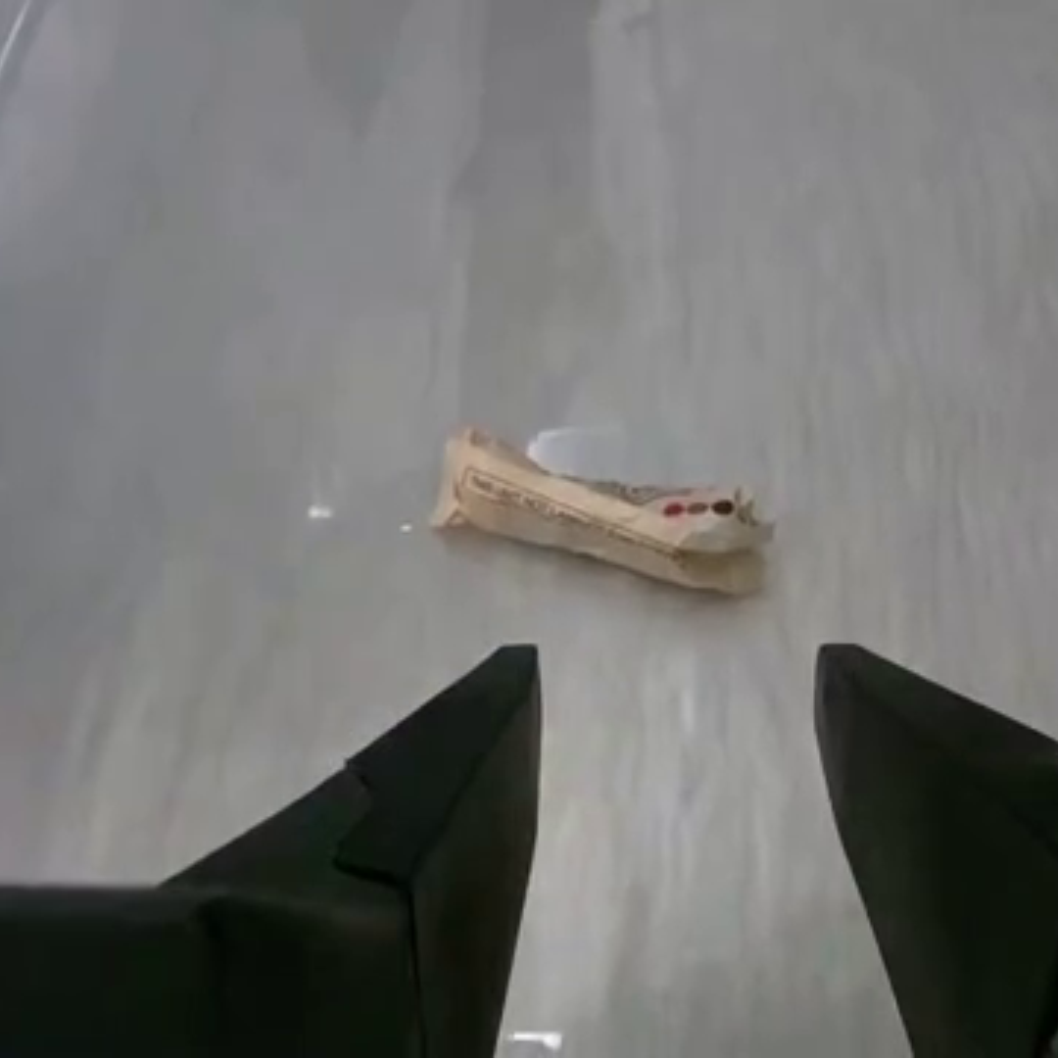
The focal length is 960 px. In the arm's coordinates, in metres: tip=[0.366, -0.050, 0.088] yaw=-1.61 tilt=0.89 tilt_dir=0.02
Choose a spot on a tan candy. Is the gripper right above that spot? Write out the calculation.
Tan candy: pixel (601, 512)
Going straight down, the gripper lands at: (681, 869)
Gap right in the picture ≈ -0.014 m
Gap up in the picture ≈ 0.067 m
Picture right, in the arm's axes = (cos(yaw), sin(yaw)) = (cos(-1.61), sin(-1.61)) = (-0.039, -0.999)
Picture up, in the arm's axes = (-sin(yaw), cos(yaw)) = (0.999, -0.039)
Move = gap right · picture right + gap up · picture up = -0.014 · (-0.039, -0.999) + 0.067 · (0.999, -0.039) = (0.067, 0.011) m
Target = tip + move = (0.366, -0.050) + (0.067, 0.011) = (0.433, -0.039) m
Distance to move = √(0.067² + 0.011²) = 0.068 m
Lined up (within 0.02 m)? 0.068 ≥ 0.02, so no
